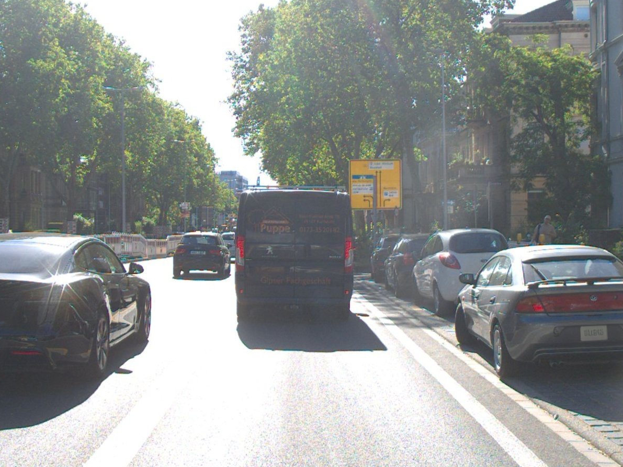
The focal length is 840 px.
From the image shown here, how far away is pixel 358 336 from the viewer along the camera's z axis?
12669 mm

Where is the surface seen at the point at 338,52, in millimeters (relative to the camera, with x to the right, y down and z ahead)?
(1109, -7175, 35131)

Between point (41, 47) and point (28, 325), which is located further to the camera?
point (41, 47)

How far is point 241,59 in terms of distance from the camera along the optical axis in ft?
193

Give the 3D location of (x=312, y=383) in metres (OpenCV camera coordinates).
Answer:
(0.01, 1.46, 8.68)

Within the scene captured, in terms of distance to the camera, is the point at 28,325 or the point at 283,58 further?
the point at 283,58

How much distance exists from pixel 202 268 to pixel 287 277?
13.5 meters

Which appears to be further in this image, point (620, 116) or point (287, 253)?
point (620, 116)

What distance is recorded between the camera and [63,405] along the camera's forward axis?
740 cm

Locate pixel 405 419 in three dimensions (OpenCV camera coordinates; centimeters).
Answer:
(78, 148, 709)

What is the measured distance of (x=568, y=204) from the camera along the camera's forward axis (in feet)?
116

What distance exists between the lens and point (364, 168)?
54427 millimetres

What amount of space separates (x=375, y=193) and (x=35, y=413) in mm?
47842

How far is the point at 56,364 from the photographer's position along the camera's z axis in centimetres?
755

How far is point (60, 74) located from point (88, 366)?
49.0 m

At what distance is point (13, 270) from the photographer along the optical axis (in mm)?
7656

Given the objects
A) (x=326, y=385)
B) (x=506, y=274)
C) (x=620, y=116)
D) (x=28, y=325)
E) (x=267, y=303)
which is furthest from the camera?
(x=620, y=116)

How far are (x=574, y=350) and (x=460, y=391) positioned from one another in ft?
4.01

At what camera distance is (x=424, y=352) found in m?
11.0

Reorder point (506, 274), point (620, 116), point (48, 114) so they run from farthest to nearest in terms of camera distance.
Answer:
1. point (48, 114)
2. point (620, 116)
3. point (506, 274)

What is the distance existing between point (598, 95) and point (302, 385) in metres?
32.0

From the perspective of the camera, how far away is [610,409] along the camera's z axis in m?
7.32

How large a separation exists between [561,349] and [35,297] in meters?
5.06
